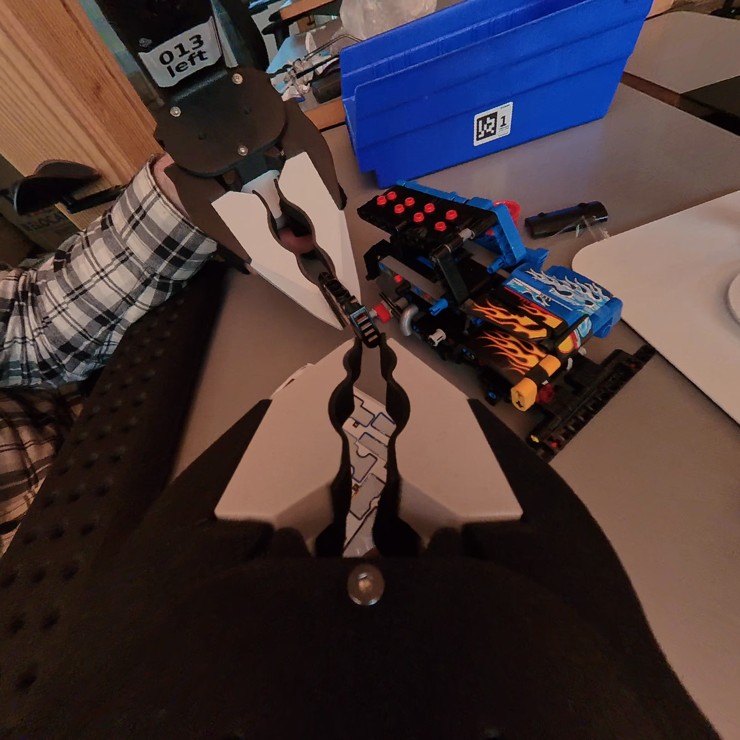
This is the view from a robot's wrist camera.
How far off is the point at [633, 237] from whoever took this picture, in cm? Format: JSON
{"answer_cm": 23.6}
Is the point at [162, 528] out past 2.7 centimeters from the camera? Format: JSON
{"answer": true}
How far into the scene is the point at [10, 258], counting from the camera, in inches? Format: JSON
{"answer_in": 83.8}
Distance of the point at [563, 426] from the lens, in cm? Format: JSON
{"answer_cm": 15.7}
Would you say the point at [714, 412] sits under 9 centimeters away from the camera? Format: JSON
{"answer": false}
